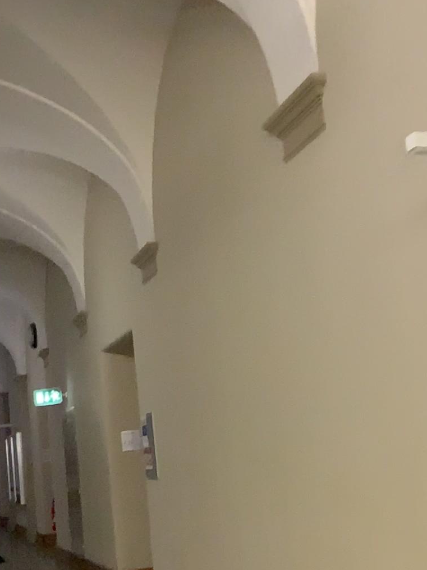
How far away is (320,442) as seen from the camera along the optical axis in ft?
15.3

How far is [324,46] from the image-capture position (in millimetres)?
4530

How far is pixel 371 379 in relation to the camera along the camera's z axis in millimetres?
4148

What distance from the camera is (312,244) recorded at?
4732 mm

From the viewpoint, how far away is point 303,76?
4748mm

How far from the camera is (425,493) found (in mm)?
3724
